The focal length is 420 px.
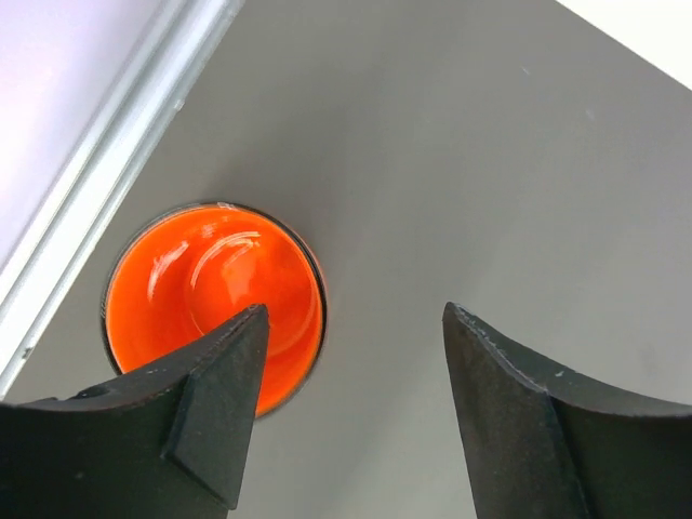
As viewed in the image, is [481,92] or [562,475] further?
[481,92]

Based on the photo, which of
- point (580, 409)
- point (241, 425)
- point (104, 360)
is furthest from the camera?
point (104, 360)

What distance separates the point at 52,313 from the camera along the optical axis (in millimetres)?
245

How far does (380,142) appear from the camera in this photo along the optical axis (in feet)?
0.815

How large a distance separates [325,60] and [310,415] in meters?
0.209

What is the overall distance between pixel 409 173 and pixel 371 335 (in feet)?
0.322

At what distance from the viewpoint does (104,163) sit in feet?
0.812

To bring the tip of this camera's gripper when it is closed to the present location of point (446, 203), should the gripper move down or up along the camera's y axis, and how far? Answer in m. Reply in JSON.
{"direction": "up", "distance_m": 0.053}

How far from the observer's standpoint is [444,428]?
0.250m

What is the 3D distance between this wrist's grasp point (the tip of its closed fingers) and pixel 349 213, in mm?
109

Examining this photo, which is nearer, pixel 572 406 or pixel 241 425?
pixel 572 406

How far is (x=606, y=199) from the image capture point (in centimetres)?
25.3

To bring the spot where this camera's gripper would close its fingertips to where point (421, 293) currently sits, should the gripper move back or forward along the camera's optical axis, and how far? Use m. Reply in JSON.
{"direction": "forward", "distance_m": 0.100}

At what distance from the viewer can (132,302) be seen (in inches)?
7.00

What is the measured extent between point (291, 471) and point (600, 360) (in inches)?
7.76

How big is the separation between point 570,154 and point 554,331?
0.107m

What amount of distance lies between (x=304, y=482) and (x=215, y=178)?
186 millimetres

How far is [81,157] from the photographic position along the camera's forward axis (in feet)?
0.813

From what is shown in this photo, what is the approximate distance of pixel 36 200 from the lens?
24.9 cm

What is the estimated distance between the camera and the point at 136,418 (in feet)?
0.205

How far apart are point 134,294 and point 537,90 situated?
0.807 feet

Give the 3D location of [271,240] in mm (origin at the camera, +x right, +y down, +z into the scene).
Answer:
(-46, -11, 244)

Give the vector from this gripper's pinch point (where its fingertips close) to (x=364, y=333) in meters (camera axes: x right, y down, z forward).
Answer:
(0.007, 0.024, 0.099)

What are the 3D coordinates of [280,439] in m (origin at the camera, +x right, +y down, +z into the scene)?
(-0.042, 0.105, 0.247)

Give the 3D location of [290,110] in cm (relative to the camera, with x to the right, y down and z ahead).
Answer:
(-3.6, -8.7, 24.6)

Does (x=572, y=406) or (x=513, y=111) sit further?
(x=513, y=111)

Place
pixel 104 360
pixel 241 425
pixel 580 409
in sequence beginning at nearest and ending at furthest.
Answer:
1. pixel 580 409
2. pixel 241 425
3. pixel 104 360
